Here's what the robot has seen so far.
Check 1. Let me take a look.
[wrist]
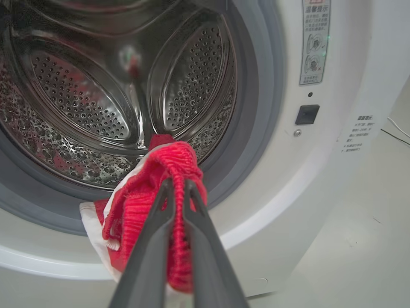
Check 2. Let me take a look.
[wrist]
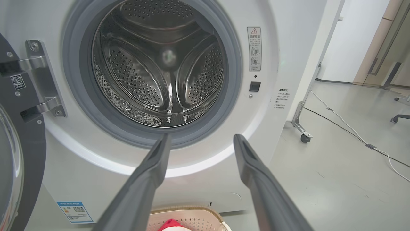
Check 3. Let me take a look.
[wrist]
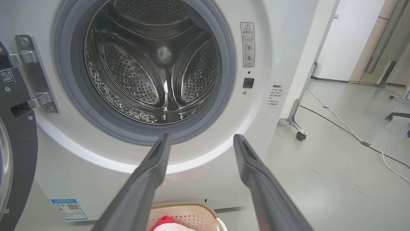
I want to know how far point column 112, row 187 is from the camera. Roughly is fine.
386 millimeters
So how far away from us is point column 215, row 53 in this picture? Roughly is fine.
300 millimeters
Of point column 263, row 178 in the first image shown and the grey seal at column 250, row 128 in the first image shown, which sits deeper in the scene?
point column 263, row 178 in the first image shown
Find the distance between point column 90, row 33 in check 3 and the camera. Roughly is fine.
287 millimeters
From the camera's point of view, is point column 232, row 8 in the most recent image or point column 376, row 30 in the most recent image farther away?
point column 376, row 30 in the most recent image
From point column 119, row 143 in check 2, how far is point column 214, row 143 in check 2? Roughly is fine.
218 millimeters
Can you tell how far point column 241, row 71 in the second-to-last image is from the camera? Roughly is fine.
301 millimeters
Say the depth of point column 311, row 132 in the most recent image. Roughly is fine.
1182 millimeters
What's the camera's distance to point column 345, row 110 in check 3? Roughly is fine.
1654 millimeters
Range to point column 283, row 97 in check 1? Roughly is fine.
203 millimeters
